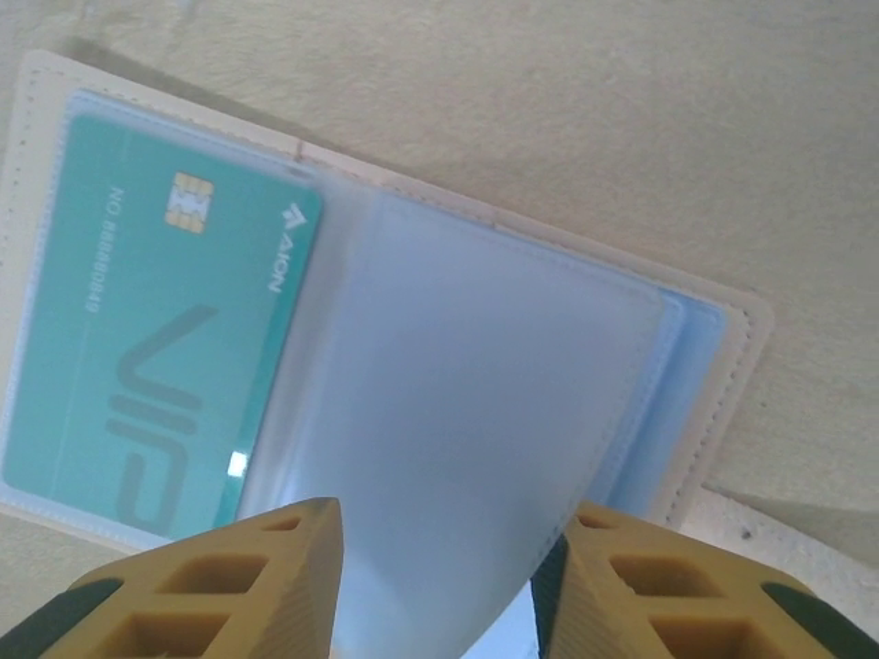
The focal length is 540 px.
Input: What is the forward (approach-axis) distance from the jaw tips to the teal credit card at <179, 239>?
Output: 4.4 centimeters
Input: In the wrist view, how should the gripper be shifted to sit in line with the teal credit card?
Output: left 5.7 centimeters, then up 3.7 centimeters
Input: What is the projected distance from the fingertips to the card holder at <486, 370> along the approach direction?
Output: 1.7 centimeters
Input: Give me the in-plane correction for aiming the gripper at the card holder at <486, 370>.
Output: right 0.8 centimeters, then up 2.1 centimeters
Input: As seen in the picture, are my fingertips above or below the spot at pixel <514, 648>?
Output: above
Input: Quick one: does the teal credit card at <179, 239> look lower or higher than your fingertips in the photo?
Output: higher
